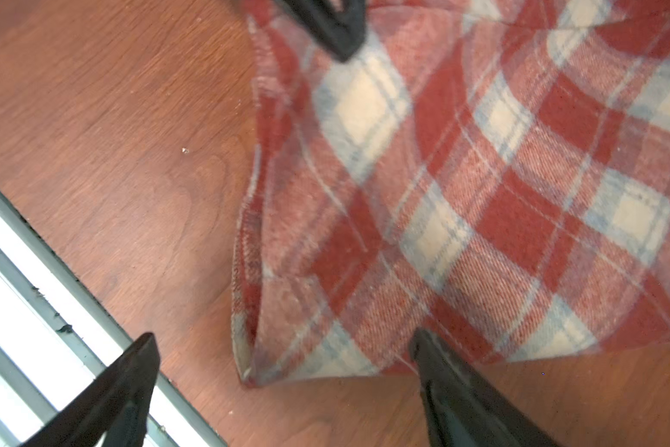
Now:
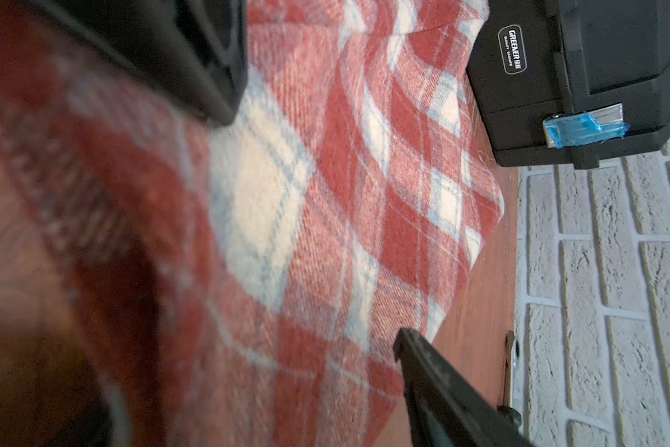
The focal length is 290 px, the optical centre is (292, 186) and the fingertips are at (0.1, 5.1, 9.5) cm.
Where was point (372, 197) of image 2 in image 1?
[476, 170]
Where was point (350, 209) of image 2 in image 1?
[432, 161]
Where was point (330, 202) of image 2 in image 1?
[411, 140]
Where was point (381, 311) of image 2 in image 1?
[467, 270]
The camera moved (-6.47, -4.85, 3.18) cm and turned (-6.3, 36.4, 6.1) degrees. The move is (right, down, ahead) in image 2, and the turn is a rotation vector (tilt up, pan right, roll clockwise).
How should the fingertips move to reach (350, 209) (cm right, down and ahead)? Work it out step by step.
In image 1: (432, 161)
Lens distortion: small
Corrected for the turn = (432, 161) rotated by (6.3, -36.4, -6.1) degrees = (233, 127)
Shift in x = 233 - 350 = -117 px
Pixels from centre = 233 - 292 = -59 px
Depth = (focal length * move right - pixels from centre * move ahead) / shift = (290 * (-6.47) - (-59) * 3.18) / (-117) = (-1876.3 - (-187.62)) / (-117) = -1688.68 / (-117) = 14.4 cm
Right of the camera = (x - centre x) * depth / focal length = (350 - 292) * 14.4 / 290 = 2.9 cm
Down from the camera = (y - centre y) * depth / focal length = (209 - 186) * 14.4 / 290 = 1.1 cm
From the fingertips = (right, down, depth) - fingertips = (2.9, 1.1, 14.4) - (0.1, 5.1, 9.5) = (2.8, -4.0, 4.9) cm
Would closing now pinch that exact spot? no
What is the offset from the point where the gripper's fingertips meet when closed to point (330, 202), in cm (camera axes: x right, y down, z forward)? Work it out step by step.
In image 1: (411, 140)
Lens distortion: small
Corrected for the turn = (411, 140) rotated by (6.3, -36.4, -6.1) degrees = (213, 106)
Shift in x = 213 - 330 = -117 px
Pixels from centre = 213 - 292 = -79 px
Depth = (focal length * move right - pixels from centre * move ahead) / shift = (290 * (-6.47) - (-79) * 3.18) / (-117) = (-1876.3 - (-251.22)) / (-117) = -1625.08 / (-117) = 13.9 cm
Right of the camera = (x - centre x) * depth / focal length = (330 - 292) * 13.9 / 290 = 1.8 cm
Down from the camera = (y - centre y) * depth / focal length = (202 - 186) * 13.9 / 290 = 0.8 cm
From the fingertips = (right, down, depth) - fingertips = (1.8, 0.8, 13.9) - (0.1, 5.1, 9.5) = (1.7, -4.3, 4.4) cm
Would closing now pinch that exact spot? no
